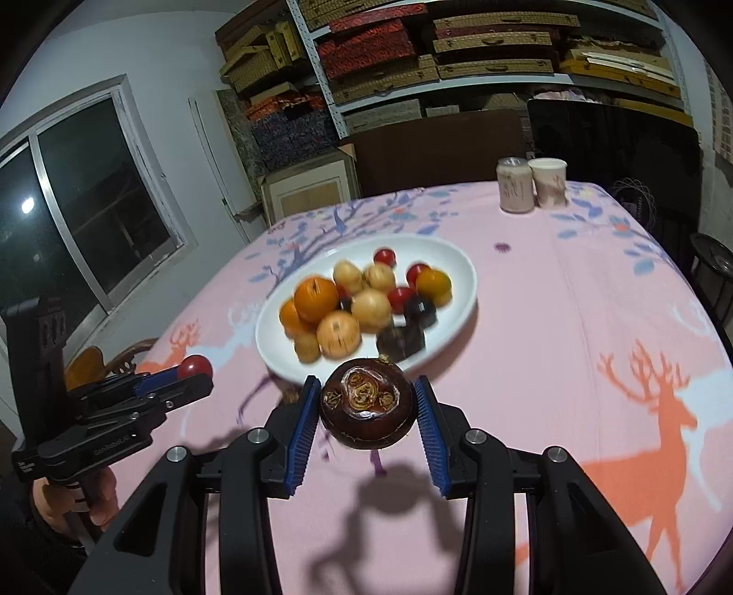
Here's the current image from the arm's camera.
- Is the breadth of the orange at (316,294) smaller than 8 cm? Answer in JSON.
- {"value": true}
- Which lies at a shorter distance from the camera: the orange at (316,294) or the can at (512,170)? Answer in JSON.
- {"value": "orange"}
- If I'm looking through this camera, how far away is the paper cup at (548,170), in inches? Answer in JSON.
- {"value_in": 14.0}
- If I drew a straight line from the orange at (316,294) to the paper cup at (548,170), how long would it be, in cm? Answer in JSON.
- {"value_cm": 42.1}
